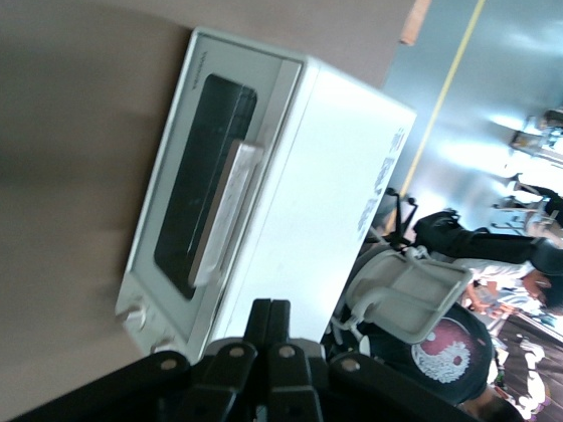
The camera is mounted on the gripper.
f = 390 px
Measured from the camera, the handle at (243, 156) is 12.4 inches away.
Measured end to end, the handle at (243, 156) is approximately 5.2 inches.
